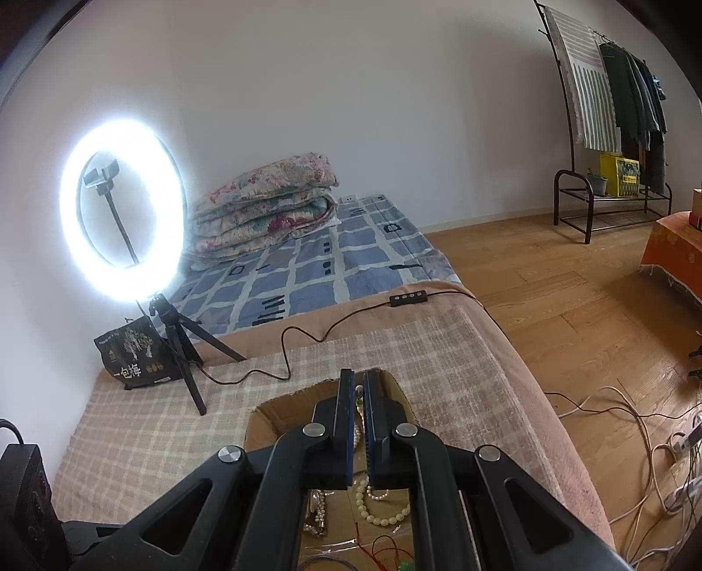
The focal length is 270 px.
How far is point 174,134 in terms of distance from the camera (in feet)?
3.345

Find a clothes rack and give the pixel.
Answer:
(614, 114)

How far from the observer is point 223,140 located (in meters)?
1.184

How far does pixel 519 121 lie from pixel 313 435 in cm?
192.2

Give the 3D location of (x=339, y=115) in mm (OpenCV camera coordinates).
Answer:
(-74, -1011, 1185)

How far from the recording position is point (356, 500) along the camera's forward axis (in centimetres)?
22.0

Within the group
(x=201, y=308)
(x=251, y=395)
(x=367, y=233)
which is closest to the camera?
(x=251, y=395)

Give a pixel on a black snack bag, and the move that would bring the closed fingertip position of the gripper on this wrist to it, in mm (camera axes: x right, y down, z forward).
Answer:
[134, 357], offset (-465, 75, 296)

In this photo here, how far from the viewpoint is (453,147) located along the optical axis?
129.6 cm

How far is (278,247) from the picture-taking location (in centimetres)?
101.3

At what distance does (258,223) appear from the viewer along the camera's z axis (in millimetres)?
1016

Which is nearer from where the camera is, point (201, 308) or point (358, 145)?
point (201, 308)

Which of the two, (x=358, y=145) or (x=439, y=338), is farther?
(x=358, y=145)

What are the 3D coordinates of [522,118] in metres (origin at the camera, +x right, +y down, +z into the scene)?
(1.070, -1.178, 1.141)

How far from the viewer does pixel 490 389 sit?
0.283 metres

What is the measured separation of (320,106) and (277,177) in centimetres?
63.7

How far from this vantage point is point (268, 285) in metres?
0.754

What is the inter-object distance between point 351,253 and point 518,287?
705mm

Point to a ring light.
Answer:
[123, 210]

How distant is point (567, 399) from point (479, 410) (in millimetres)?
507
